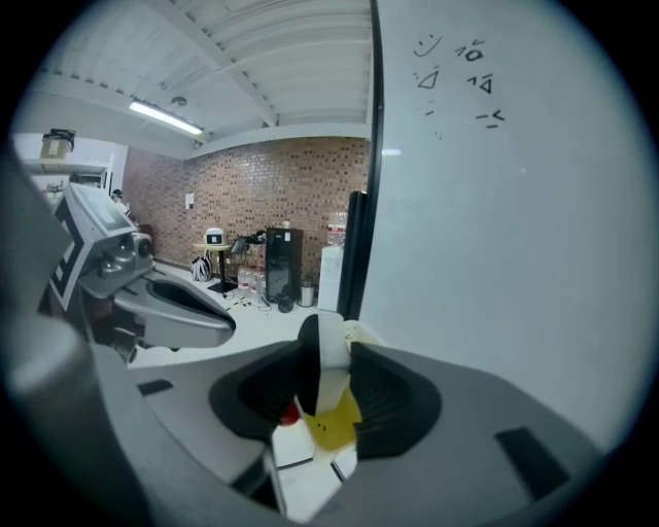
**Please tell me the depth of the spot at (x=322, y=229) as seen from the camera. Measure in feet. Format: JSON**
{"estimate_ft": 7.3}

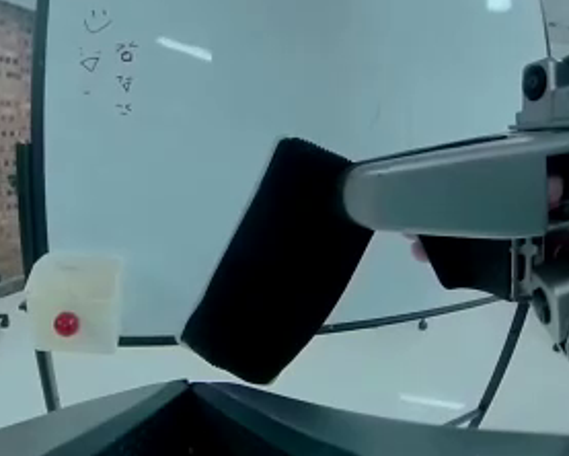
**Please tell me the depth of the spot at (x=13, y=362) as seen from the camera. Measure in feet. Format: JSON**
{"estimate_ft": 4.0}

